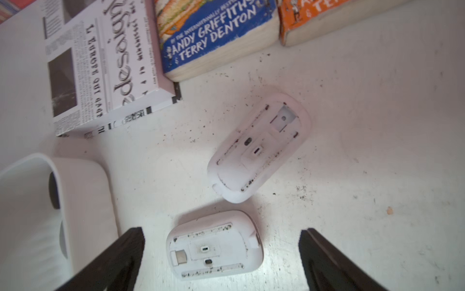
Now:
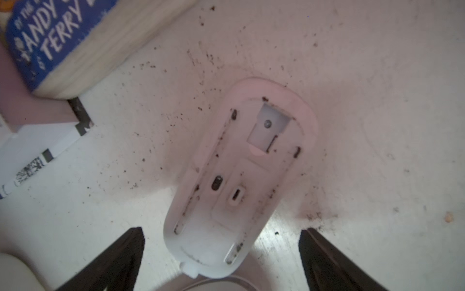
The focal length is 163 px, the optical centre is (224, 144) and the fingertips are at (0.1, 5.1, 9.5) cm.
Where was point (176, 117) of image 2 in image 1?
[231, 106]
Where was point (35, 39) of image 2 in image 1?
[178, 49]
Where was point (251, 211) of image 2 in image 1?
[263, 161]
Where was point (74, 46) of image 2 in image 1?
[197, 57]
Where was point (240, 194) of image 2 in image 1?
[259, 151]
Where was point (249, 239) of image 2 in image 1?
[257, 178]
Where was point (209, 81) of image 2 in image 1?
[256, 91]
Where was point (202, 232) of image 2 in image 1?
[232, 167]
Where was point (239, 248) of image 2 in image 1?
[250, 182]
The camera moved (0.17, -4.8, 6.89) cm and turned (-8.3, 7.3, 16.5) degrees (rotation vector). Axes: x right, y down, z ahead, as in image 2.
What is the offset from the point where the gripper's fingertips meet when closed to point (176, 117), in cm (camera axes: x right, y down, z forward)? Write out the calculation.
Same point in image 1: (231, 106)
Lens distortion: small
Without the rotation = (231, 106) rotated by (8.3, -7.3, -16.5) degrees = (195, 83)
Shift in y = 83 - 117 = -34 px
Pixels from centre = 83 - 144 = -61 px
Depth = (focal length * move down - pixels from centre * move ahead) / shift = (163 * (-4.8) - (-61) * 6.89) / (-34) = (-782.4 - (-420.29)) / (-34) = -362.11 / (-34) = 10.7 cm
Right of the camera ≈ -3.1 cm
Down from the camera ≈ -1.6 cm
Offset = (right, down, depth) - fingertips = (-3.1, -1.6, 10.7) - (0.1, 5.1, 9.5) = (-3.2, -6.7, 1.2) cm
Would closing now pinch that exact spot? no
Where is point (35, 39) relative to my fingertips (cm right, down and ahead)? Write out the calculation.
Same point in image 1: (178, 49)
Lens distortion: small, but non-square pixels can throw off triangulation
Depth ≈ 9.0 cm
Right of the camera ≈ -10.5 cm
Down from the camera ≈ -5.4 cm
Offset = (right, down, depth) - fingertips = (-10.5, -5.4, 9.0) - (0.1, 5.1, 9.5) = (-10.6, -10.5, -0.5) cm
Would closing now pinch that exact spot? no
